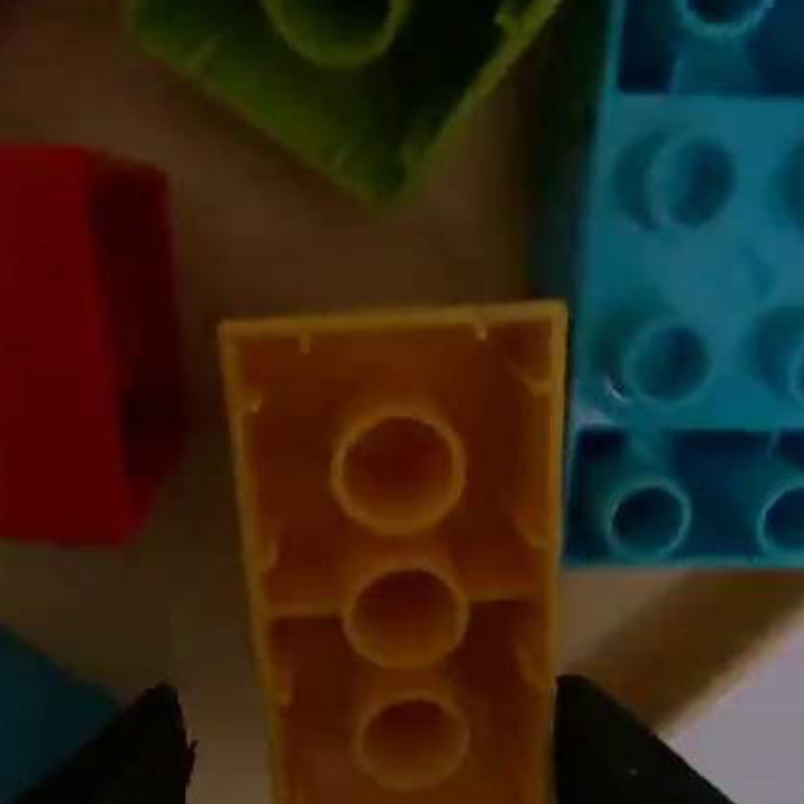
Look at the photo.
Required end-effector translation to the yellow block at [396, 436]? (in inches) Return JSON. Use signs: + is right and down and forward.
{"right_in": 0.1, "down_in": -1.7, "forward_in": -0.3}

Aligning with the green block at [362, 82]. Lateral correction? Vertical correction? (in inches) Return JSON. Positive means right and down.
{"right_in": 0.0, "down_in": -2.9}

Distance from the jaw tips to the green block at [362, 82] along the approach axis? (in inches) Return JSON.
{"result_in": 0.5}

